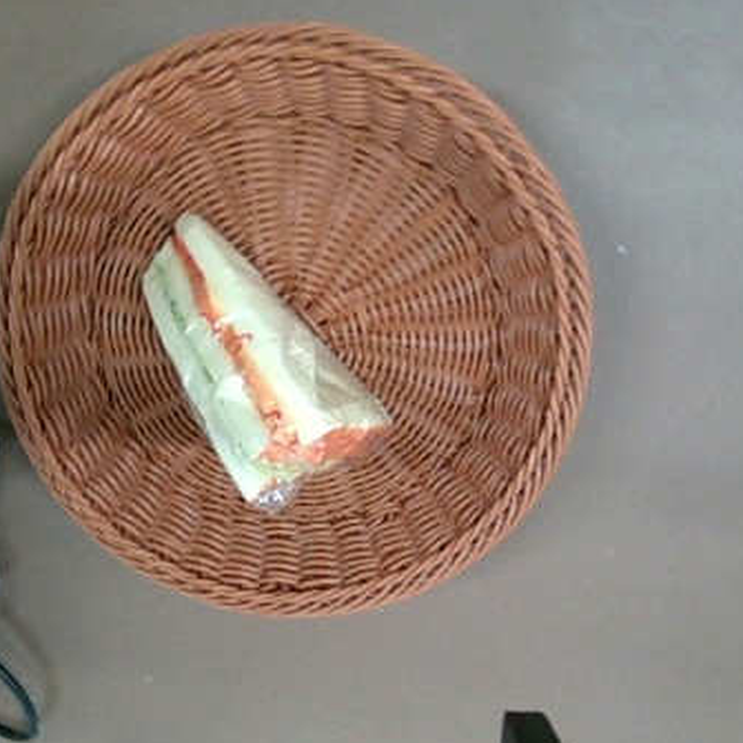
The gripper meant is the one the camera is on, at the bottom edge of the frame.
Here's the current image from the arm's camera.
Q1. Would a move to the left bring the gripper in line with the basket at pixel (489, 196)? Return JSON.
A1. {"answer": false}

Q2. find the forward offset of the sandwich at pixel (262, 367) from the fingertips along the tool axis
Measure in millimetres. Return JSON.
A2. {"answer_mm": 221}

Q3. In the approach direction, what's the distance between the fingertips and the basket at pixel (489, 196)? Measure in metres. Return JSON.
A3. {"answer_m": 0.270}

